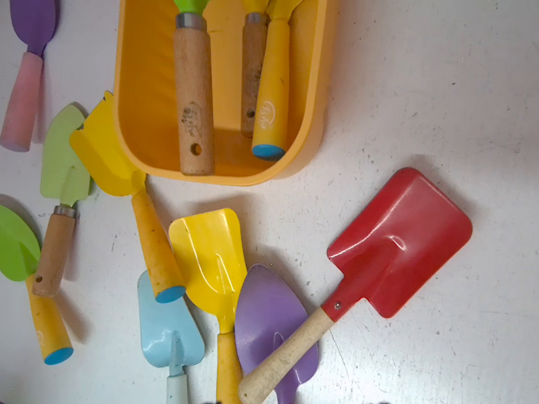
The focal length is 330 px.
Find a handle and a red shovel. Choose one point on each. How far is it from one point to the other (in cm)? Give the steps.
Handle: pixel (260, 382), depth ≈ 25.4 cm
Red shovel: pixel (409, 229), depth ≈ 24.1 cm
Offset across the image ≈ 15.4 cm
Depth offset = 25.4 - 24.1 = 1.3 cm
Distance = √(offset across the image² + depth offset²) = √(15.4² + 1.3²) = 15.5 cm
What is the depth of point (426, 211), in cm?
23.3
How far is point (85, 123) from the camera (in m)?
0.34
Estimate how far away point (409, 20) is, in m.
0.25
